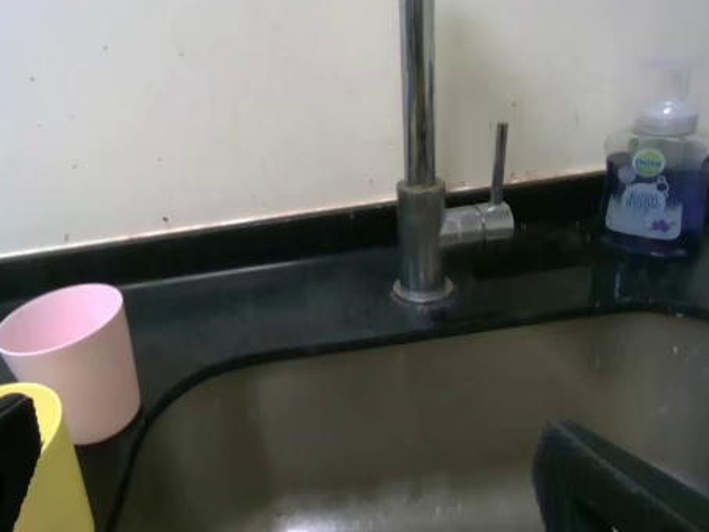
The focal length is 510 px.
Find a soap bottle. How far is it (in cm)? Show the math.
Location: (665, 155)
Endpoints: (638, 252), (684, 65)
Span in pixels = √((684 − 638)² + (252 − 65)²) = 193 px
Actual span ≈ 15.8 cm
Distance from the camera = focal length × actual span / span in pixels = 510 × 15.8 / 193 = 41.8 cm
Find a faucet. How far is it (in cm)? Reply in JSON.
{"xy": [435, 227], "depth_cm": 40.3}
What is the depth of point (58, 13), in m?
0.42
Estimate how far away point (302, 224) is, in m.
0.49
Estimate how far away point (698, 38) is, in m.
0.45
